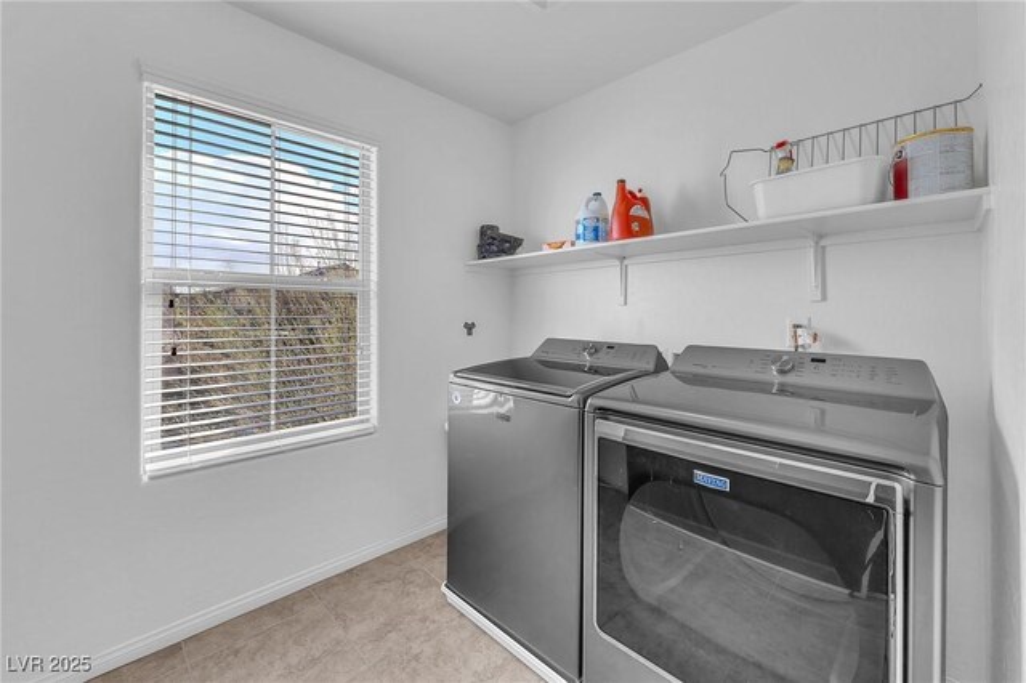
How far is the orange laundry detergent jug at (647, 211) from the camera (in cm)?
209.2
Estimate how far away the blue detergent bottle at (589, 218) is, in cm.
215.2
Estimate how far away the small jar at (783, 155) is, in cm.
163.9
